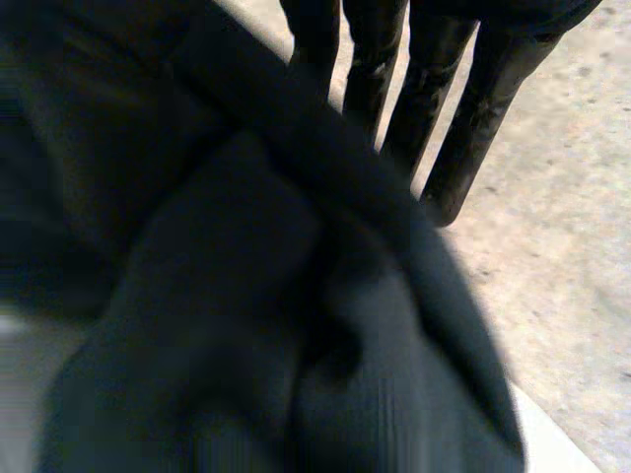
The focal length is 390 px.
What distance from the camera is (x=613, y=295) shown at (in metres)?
0.478

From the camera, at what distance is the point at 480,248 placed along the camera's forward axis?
21.45 inches

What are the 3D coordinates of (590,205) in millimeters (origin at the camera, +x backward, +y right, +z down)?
(-493, 356, -36)

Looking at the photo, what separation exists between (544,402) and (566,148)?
0.335m

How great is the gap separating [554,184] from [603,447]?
1.095ft

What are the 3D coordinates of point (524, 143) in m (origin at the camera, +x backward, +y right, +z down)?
(-0.529, 0.290, -0.123)

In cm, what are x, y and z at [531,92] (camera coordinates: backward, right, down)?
(-52.8, 30.1, -19.4)

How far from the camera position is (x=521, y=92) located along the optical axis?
0.534 m

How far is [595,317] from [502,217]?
0.550ft

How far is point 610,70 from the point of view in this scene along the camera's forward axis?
49.1 centimetres

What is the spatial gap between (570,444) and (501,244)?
10.01 inches

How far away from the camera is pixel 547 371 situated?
1.654ft

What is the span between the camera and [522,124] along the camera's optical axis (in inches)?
20.88

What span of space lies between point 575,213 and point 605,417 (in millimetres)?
256

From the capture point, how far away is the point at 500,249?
0.534 meters

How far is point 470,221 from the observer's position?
1.812 ft

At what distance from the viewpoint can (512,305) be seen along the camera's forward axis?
0.525m

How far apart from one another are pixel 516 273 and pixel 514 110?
0.225m
